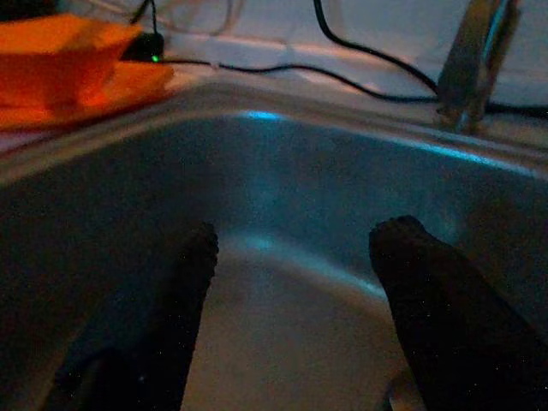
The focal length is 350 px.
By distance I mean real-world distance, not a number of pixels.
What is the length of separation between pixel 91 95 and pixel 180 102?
9.0cm

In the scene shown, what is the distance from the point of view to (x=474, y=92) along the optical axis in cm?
26.3

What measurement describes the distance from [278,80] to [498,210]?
10.87 inches

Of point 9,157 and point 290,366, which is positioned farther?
point 290,366

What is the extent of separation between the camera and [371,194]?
322mm

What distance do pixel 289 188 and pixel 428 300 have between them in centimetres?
29.2

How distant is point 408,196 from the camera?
30.5 centimetres

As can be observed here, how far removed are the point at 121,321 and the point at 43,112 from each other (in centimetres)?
32.6

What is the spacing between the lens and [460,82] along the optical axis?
263 millimetres

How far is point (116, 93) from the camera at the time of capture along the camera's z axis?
0.352 metres

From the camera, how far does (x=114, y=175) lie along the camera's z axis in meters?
0.296

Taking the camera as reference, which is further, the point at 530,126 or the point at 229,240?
the point at 229,240

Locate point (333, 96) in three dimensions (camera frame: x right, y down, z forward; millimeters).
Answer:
(63, -113, 370)

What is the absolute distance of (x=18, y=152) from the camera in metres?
0.254

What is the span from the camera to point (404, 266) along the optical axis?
8.3cm

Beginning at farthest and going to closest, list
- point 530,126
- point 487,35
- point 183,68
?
point 183,68
point 530,126
point 487,35

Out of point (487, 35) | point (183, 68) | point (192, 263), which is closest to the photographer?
point (192, 263)

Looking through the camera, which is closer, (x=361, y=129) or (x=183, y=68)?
(x=361, y=129)

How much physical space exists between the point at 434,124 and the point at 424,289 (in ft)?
0.895

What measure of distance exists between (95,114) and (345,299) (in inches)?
11.73

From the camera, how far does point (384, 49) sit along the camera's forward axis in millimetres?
357

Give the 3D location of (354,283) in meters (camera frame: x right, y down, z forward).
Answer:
(0.083, 0.088, 0.361)

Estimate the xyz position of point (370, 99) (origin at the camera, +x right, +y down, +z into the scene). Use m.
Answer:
(0.100, -0.107, 0.360)
